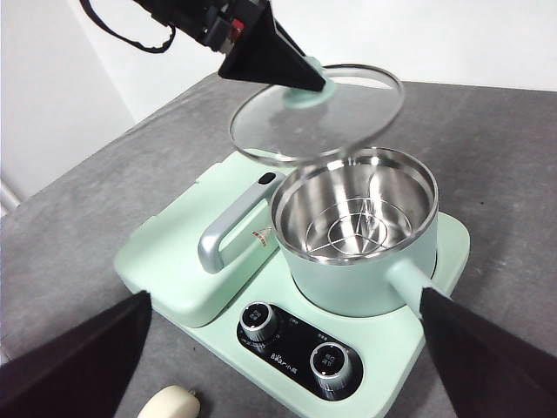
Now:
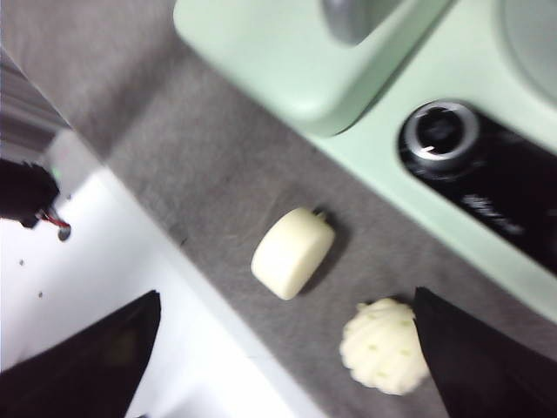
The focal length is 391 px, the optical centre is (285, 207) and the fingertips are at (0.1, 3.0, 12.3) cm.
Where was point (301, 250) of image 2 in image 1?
[169, 411]
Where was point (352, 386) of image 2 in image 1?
out of view
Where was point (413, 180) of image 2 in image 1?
[245, 349]
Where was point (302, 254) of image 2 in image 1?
[170, 414]
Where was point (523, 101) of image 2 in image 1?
[299, 301]
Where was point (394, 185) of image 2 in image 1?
[234, 353]
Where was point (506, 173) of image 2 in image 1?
[290, 340]
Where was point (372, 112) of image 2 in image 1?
[225, 312]
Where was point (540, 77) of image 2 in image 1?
[303, 288]
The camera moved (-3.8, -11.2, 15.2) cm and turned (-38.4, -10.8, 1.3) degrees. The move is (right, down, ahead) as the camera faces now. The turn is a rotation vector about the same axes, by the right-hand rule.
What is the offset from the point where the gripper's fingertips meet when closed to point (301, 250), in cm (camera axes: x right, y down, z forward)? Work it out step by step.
Match in image 1: (169, 411)
Lens distortion: small
Without the rotation = (169, 411) rotated by (38.4, 10.8, -1.3) degrees = (257, 131)
Shift in y = 131 - 250 = -119 px
Pixels from centre = 131 - 207 = -76 px
Depth = (focal length * move down - pixels from centre * move ahead) / shift = (391 * (-11.2) - (-76) * 15.2) / (-119) = (-4379.2 - (-1155.2)) / (-119) = -3224 / (-119) = 27.1 cm
Right of the camera = (x - centre x) * depth / focal length = (301 - 285) * 27.1 / 391 = 1.1 cm
Down from the camera = (y - centre y) * depth / focal length = (250 - 207) * 27.1 / 391 = 3.0 cm
From the fingertips = (right, down, depth) - fingertips = (1.1, 3.0, 27.1) - (0.1, 3.0, 12.3) = (1.0, 0.0, 14.8) cm
Would closing now pinch that exact spot? no
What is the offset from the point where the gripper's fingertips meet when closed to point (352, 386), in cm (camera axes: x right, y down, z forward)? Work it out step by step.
Match in image 1: out of view, so can't triangulate
Depth by eye ≈ 27.0 cm
Right of the camera ≈ 4.6 cm
Down from the camera ≈ 12.2 cm
From the fingertips = (right, down, depth) - fingertips = (4.6, 12.2, 27.0) - (0.1, 3.0, 12.3) = (4.5, 9.2, 14.7) cm
Would closing now pinch that exact spot? no
